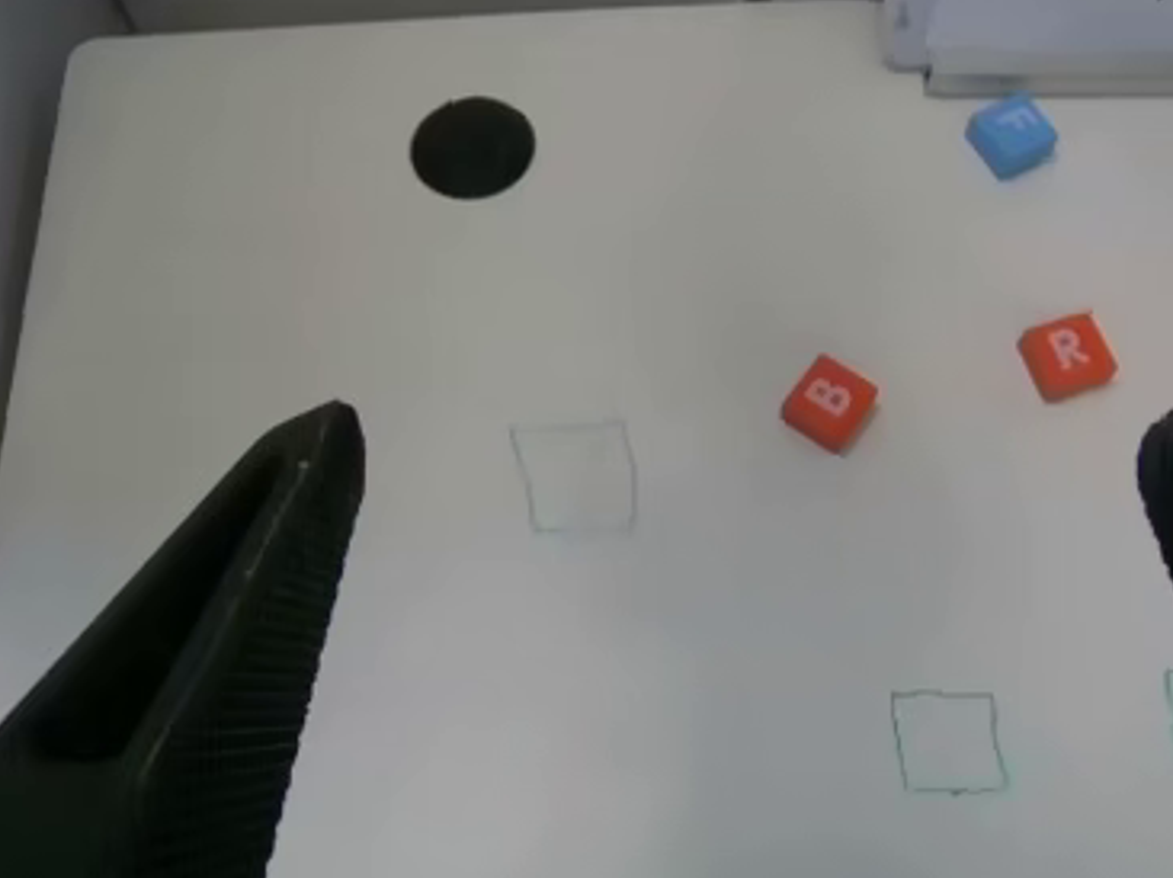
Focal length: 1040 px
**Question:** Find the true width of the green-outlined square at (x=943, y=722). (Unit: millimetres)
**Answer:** 40 millimetres

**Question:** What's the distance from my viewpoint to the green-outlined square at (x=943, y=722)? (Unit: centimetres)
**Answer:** 39.7 centimetres

